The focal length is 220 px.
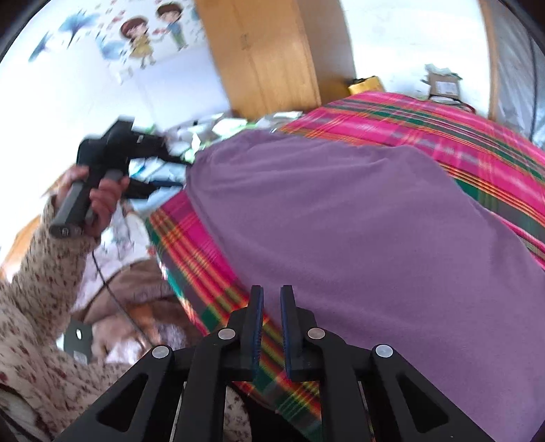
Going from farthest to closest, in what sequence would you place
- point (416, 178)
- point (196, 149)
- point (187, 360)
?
point (196, 149)
point (416, 178)
point (187, 360)

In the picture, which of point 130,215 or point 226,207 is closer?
point 226,207

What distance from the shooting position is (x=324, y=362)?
5.9cm

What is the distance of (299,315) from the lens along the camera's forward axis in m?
0.091

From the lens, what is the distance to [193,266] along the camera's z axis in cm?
20.0

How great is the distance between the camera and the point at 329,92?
106.9 cm

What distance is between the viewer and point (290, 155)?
283 millimetres

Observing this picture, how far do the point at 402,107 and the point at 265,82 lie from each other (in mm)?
1008

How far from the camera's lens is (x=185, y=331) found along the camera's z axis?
425 mm

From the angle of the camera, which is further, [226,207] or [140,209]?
[140,209]

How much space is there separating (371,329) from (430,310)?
0.043m

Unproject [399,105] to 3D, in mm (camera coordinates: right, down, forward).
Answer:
(312, -293, 417)

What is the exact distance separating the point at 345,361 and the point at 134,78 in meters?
1.611

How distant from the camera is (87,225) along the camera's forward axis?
178 mm

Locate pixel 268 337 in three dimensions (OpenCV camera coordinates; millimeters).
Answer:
(-3, 78, 131)

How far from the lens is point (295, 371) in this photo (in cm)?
6.1

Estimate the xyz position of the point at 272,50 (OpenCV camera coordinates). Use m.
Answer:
(-0.003, -0.962, 0.945)

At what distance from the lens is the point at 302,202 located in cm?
20.5

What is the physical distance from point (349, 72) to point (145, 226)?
58.66 inches

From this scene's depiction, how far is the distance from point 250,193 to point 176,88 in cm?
147.5

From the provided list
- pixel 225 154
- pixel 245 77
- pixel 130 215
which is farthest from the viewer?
pixel 245 77

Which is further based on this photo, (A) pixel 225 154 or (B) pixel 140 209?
(B) pixel 140 209

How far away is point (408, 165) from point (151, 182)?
35.4 centimetres
